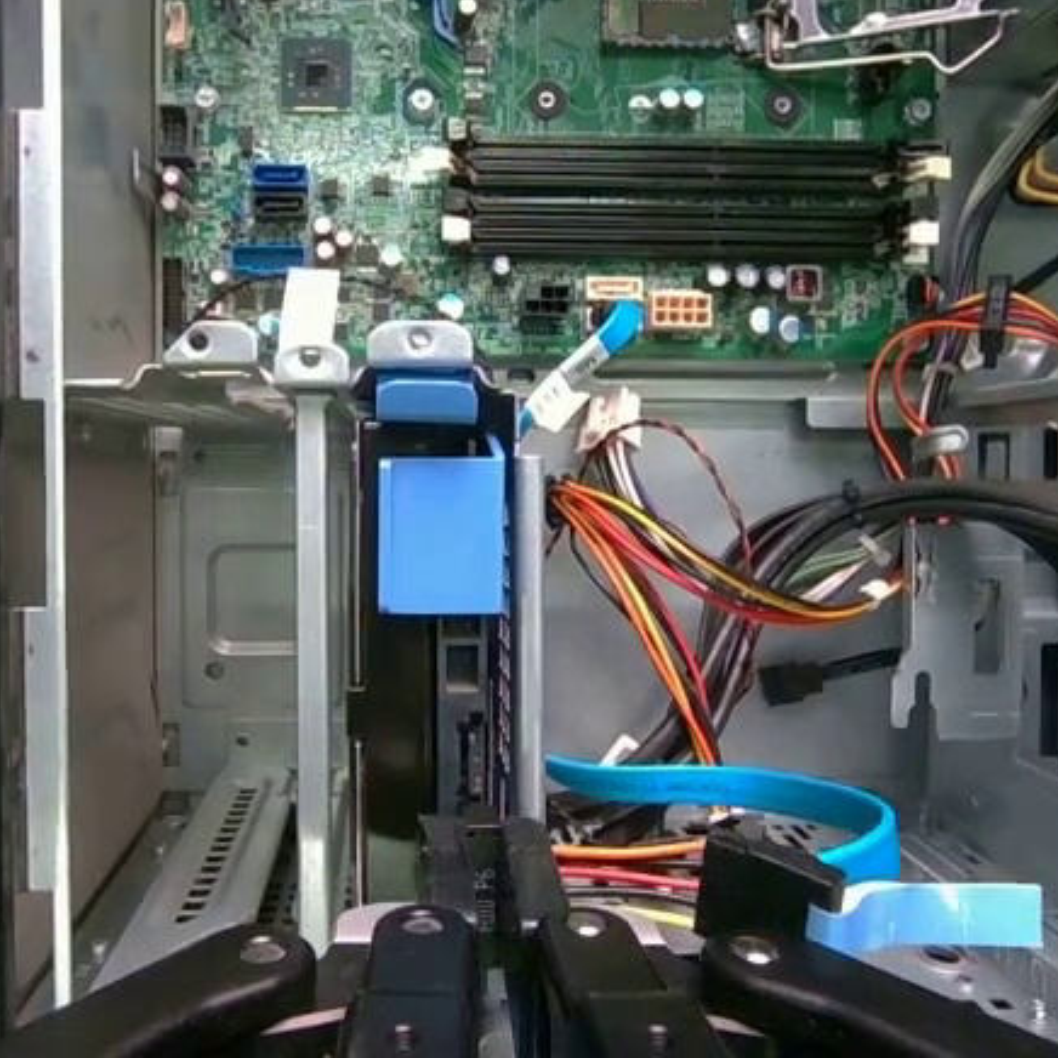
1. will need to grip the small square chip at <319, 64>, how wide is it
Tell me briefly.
Around 2.2 cm, I'd say.
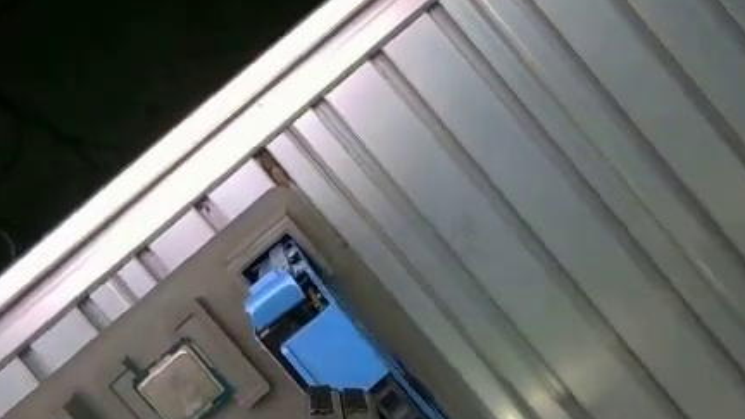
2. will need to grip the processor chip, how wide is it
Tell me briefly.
Around 3.4 cm, I'd say.
